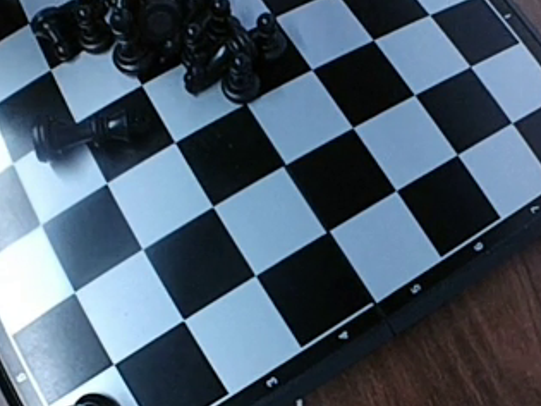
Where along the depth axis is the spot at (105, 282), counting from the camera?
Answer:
Roughly 21.6cm.
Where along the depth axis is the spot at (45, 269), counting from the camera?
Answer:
Roughly 21.8cm.
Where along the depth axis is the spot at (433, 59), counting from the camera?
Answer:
Roughly 24.6cm.
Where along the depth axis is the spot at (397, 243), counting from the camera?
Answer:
Roughly 22.0cm.
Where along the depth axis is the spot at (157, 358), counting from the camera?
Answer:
Roughly 20.7cm.
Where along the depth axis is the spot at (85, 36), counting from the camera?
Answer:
Roughly 24.1cm.
